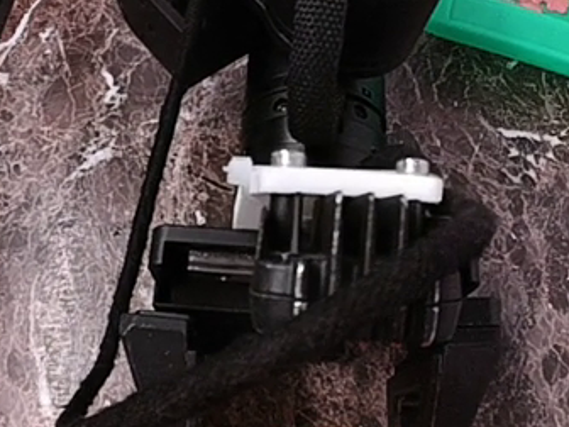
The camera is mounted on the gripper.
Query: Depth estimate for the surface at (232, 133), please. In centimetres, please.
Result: 29.5
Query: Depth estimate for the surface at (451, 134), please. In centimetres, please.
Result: 30.3
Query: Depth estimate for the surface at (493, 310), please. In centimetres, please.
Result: 16.4
